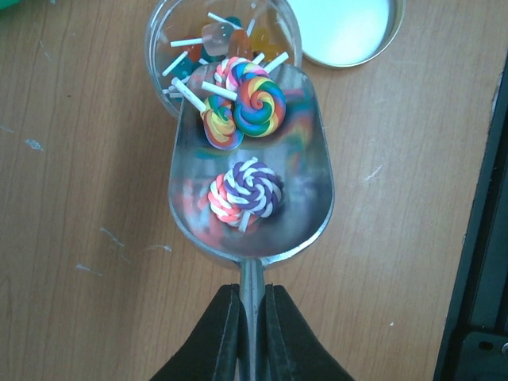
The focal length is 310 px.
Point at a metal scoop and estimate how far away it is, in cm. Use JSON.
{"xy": [295, 151], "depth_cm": 13.7}
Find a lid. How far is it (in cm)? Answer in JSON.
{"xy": [344, 33], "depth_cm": 21.9}
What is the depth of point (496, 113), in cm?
22.6
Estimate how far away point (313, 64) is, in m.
0.22
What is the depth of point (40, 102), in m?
0.22
